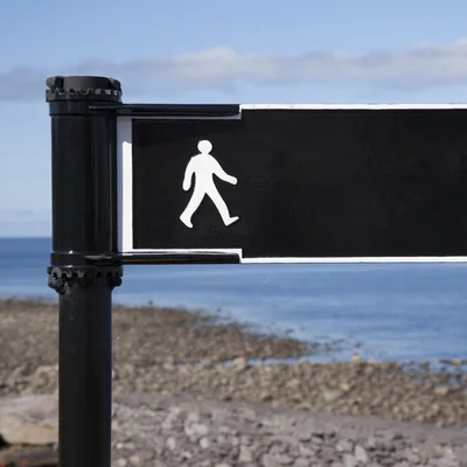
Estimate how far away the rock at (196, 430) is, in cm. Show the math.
Edges: (184, 430), (208, 429)
Physical size ≈ 30.9 cm
Size in the image = √((208 − 184)² + (430 − 429)²) = 24 px
Focal length ≈ 870 px
Depth = focal length × physical size ÷ size in the image = 870 × 30.9 ÷ 24 = 1120.1 cm
